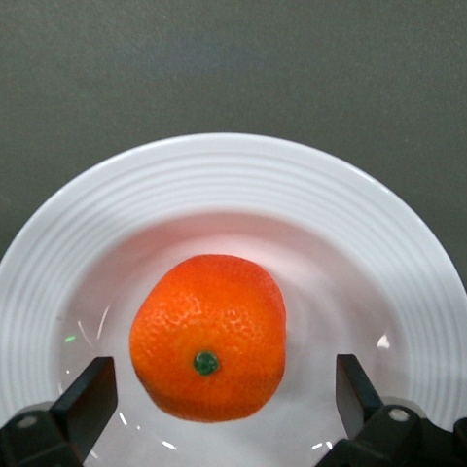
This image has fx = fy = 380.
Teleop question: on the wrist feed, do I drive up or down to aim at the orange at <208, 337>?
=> up
